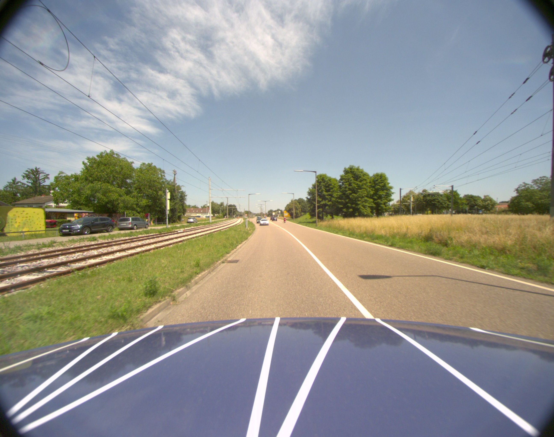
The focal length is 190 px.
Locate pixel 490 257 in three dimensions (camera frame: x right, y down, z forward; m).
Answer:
(6.82, 1.16, 6.24)

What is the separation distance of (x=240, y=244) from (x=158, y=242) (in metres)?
5.91

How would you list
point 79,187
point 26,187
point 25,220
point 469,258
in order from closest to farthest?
point 469,258 → point 25,220 → point 79,187 → point 26,187

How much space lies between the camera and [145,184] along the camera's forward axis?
35.8 metres

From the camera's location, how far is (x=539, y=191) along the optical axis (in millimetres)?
52524

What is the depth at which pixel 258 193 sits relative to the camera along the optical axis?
59.5m

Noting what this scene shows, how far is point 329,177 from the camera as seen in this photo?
42384 millimetres

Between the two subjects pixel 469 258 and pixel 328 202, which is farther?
pixel 328 202

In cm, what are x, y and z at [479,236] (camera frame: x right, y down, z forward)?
(812, 63, 784)

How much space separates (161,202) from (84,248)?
101 ft

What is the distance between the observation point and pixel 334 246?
11574 millimetres

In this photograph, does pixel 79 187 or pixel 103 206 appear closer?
pixel 79 187

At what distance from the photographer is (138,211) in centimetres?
3584

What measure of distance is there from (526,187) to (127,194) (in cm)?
9963

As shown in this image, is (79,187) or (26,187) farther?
(26,187)

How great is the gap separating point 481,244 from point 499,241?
0.48m

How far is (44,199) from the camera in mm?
67018

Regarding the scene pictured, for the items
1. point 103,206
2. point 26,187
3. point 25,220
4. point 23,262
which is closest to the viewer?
point 23,262

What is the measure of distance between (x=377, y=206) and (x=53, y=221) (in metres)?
59.3

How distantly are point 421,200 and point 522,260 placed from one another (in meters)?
88.6

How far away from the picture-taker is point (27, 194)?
75.9 m

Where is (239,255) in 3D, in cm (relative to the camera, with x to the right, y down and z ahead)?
(-180, 162, 898)

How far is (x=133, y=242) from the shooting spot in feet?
45.3
